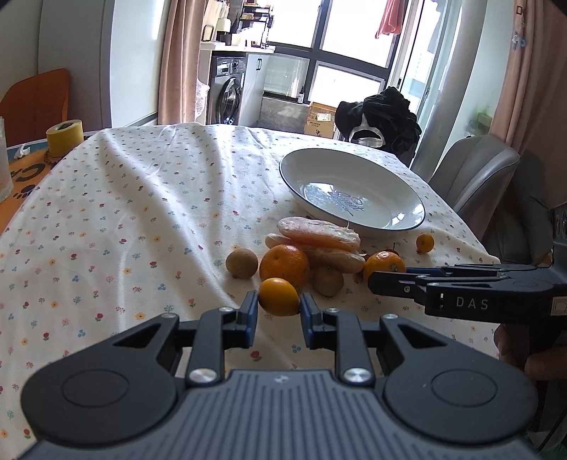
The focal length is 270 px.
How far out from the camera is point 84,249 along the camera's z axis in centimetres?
20.1

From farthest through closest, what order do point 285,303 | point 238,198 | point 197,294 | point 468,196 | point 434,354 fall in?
point 468,196
point 238,198
point 197,294
point 285,303
point 434,354

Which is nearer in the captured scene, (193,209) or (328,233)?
(328,233)

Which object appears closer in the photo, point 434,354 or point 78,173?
point 434,354

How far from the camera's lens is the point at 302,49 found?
2163 millimetres

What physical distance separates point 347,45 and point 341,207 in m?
2.597

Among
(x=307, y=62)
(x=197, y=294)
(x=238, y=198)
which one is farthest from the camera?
(x=307, y=62)

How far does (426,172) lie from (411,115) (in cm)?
30.9

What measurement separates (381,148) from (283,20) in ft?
6.737

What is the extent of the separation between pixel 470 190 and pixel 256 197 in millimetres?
866

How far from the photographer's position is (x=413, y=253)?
0.961 ft

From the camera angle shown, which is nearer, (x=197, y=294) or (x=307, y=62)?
(x=197, y=294)

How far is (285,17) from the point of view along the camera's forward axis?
200.7 cm

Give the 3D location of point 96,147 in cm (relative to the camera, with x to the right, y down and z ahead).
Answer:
(-31.6, -15.2, 35.5)

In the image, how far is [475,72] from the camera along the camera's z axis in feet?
2.644

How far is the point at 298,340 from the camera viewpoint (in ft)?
0.604

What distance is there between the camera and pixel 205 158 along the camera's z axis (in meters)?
0.376

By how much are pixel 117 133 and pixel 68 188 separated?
0.219m

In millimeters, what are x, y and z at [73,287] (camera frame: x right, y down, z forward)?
(-176, 44, 171)

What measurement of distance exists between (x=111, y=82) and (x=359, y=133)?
1085 mm

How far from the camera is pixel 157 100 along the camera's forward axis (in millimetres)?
975

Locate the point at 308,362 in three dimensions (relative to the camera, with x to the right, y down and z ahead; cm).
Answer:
(2.0, 9.0, 17.1)

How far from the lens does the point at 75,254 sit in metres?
0.193
